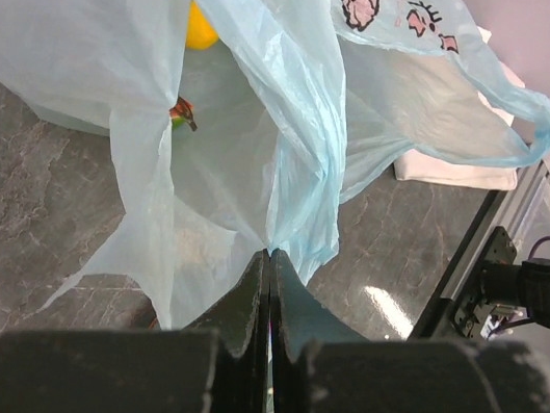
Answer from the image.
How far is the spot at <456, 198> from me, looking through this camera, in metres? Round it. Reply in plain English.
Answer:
The spot at <456, 198> has a depth from the camera of 0.63 m.
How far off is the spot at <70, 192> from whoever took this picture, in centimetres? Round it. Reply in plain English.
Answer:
The estimated depth of the spot at <70, 192> from the camera is 34 cm.
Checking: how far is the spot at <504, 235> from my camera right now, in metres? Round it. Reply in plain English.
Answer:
From the lens, the spot at <504, 235> is about 0.68 m away.
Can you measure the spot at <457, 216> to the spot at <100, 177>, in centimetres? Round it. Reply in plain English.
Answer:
Measured in 3D, the distance from the spot at <457, 216> to the spot at <100, 177> is 52 cm.
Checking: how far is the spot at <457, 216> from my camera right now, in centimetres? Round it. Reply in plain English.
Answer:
From where the picture was taken, the spot at <457, 216> is about 63 cm away.
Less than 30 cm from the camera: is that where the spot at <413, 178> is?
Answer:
no
